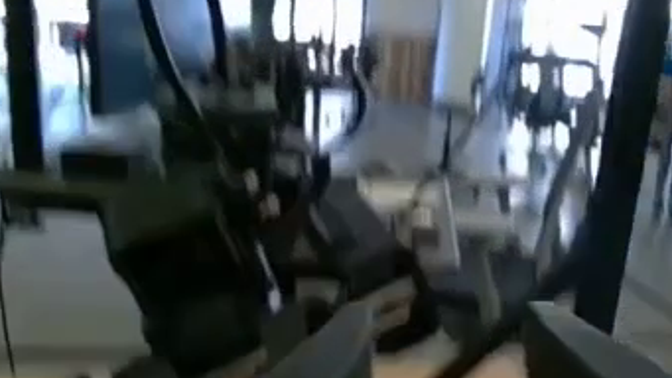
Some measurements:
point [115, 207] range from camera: 27 cm
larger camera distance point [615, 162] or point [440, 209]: point [440, 209]
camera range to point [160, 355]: 27 cm
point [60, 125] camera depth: 115 cm
